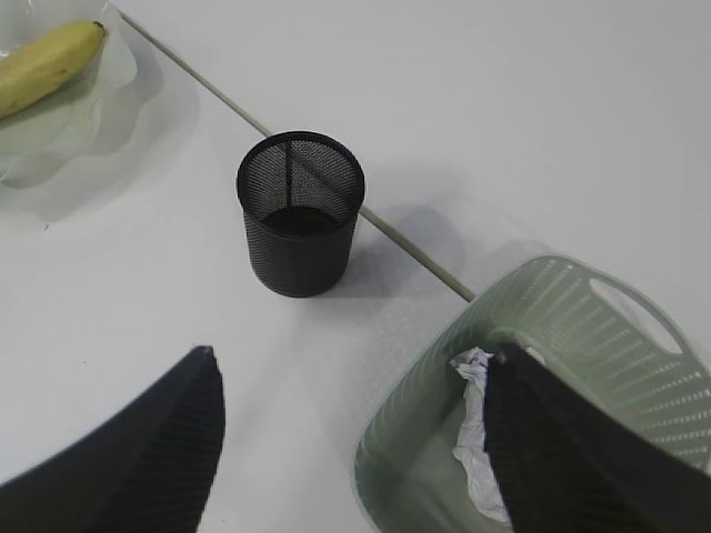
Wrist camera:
Prompt: Quick check: fingertips to the green basket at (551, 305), along the approach axis, how far in centimetres? Just the number.
Response: 24.0

Prompt: Say whether the green basket is left of the gripper.
Response: no

